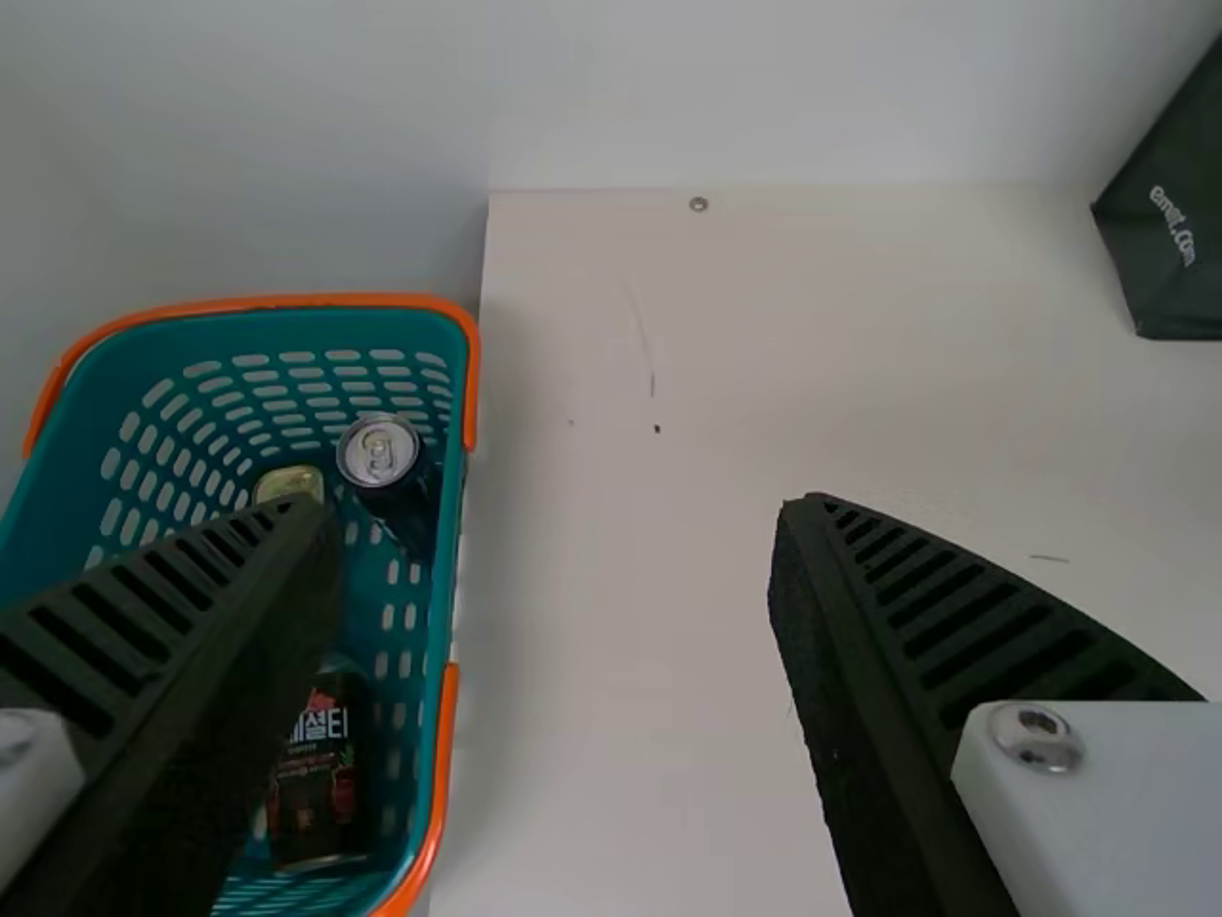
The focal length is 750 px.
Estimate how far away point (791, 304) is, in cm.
55.4
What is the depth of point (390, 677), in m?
0.571
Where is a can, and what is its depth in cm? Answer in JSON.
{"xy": [384, 459], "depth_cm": 48.6}
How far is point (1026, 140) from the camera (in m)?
0.578
